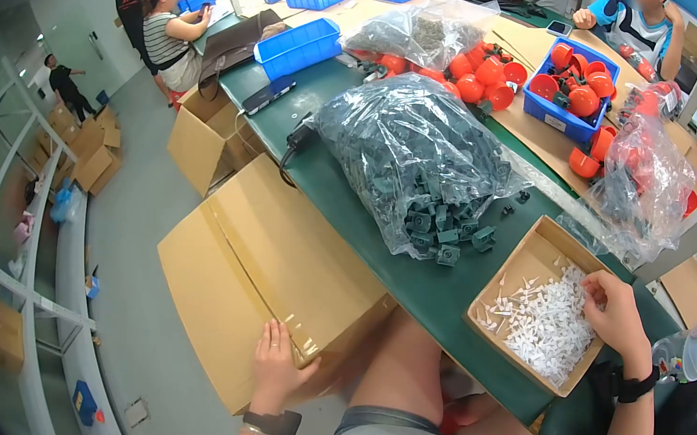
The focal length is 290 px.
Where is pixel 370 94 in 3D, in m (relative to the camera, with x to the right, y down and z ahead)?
(0.034, -0.209, 0.462)

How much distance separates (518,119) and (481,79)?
0.119 m

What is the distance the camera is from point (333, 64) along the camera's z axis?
720 mm

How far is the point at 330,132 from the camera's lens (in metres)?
0.485

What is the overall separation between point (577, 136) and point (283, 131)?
63.5 centimetres

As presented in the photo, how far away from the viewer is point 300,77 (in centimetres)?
72.1

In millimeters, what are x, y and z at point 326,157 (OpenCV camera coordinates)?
(-44, -115, 550)

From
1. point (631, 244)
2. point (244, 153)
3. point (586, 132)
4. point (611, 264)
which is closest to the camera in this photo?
point (631, 244)

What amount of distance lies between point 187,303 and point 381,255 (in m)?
0.415

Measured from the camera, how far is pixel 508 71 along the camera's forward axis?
0.547 meters

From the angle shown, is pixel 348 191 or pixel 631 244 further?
pixel 348 191

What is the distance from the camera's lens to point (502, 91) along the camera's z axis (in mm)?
503

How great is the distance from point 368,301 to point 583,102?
0.552 m

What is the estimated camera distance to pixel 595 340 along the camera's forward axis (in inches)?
10.15

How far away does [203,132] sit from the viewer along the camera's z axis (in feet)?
2.728

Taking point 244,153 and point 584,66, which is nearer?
point 584,66

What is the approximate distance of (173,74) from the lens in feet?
4.481

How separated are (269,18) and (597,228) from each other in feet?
3.843

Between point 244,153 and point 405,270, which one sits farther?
point 244,153

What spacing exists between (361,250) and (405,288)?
3.52 inches

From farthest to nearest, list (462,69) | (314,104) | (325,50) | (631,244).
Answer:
(325,50) → (314,104) → (462,69) → (631,244)

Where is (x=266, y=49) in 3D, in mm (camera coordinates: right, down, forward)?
(-277, -528, 789)

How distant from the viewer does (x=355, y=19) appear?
35.46 inches
